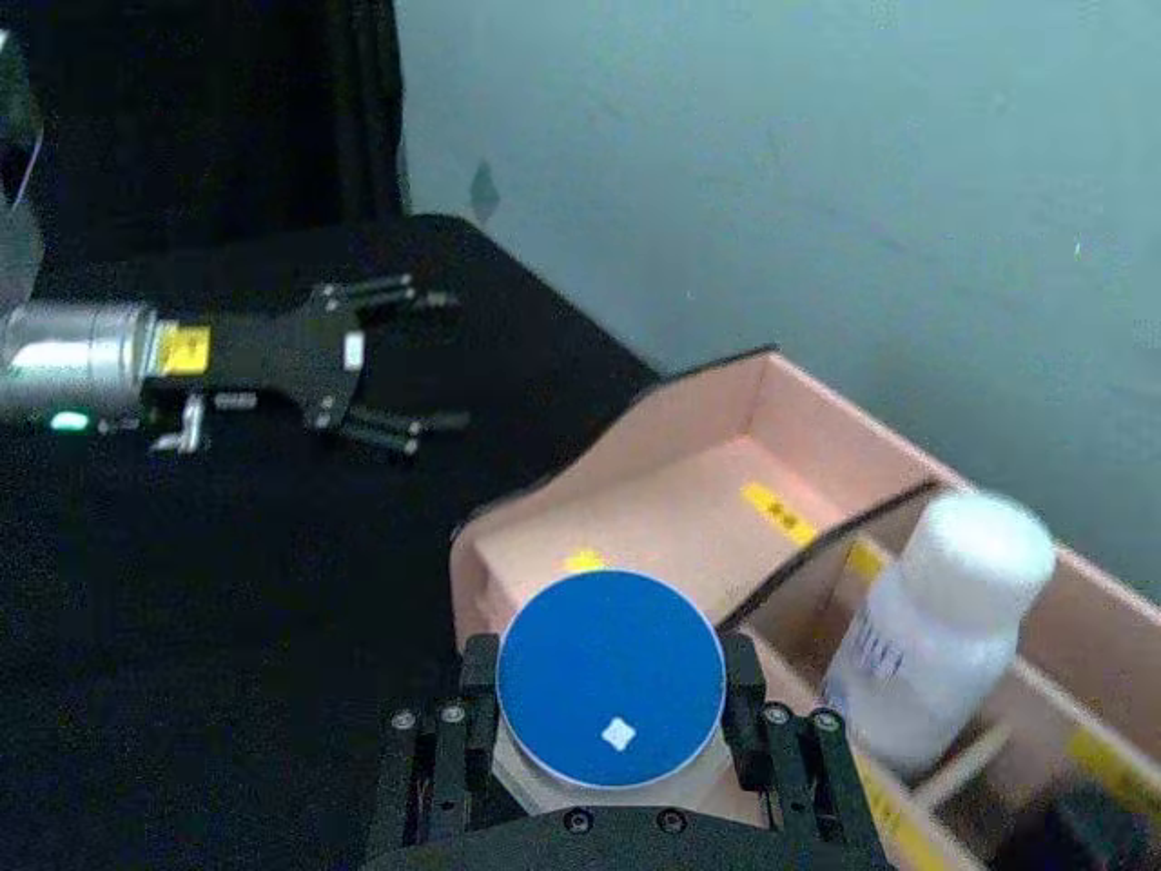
spatial distance the white bottle at (935, 626) to the blue-lidded jar at (612, 677):
11.5cm
the blue-lidded jar at (612, 677) span across:
4.7cm
the blue-lidded jar at (612, 677) observed depth:
14.8cm
